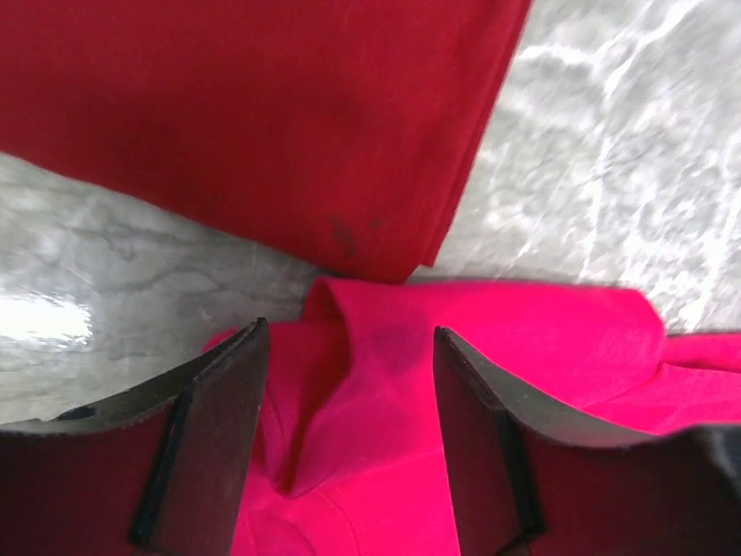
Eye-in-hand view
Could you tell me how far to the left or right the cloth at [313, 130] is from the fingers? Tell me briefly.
Should be 0.5 inches to the left.
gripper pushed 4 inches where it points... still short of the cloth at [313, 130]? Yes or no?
No
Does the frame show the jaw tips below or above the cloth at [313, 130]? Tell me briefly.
In the frame, the jaw tips are below the cloth at [313, 130].
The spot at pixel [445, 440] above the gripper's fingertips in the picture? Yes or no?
No.
